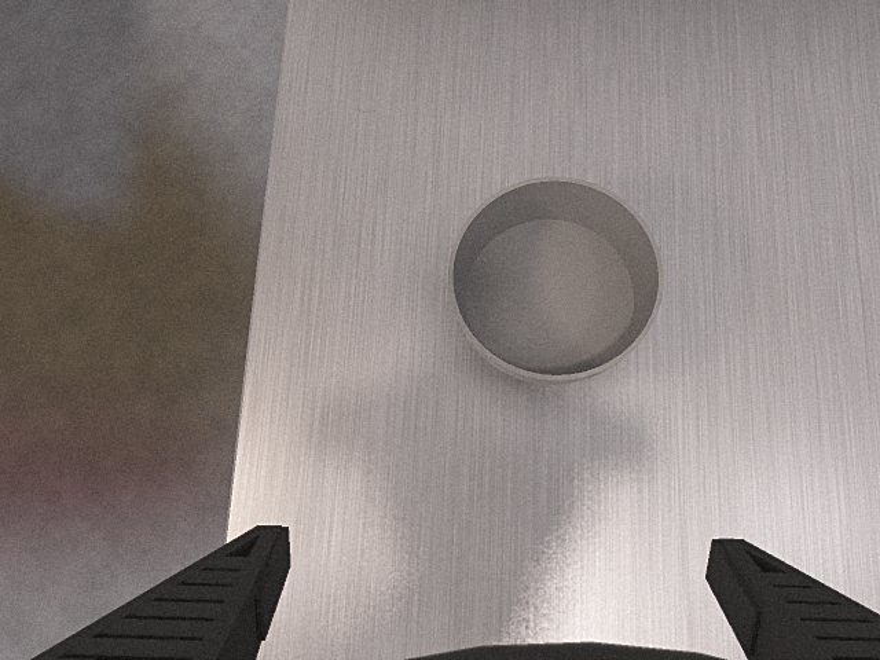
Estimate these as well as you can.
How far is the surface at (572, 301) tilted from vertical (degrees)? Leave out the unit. 90
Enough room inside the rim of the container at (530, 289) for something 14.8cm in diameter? Nope
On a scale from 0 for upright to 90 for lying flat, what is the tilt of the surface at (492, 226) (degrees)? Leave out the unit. 8
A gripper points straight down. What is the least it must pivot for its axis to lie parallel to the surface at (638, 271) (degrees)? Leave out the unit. 8
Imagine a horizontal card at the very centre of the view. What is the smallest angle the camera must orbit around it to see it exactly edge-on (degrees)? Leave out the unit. 76
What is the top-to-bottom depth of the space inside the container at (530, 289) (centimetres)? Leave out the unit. 3.7
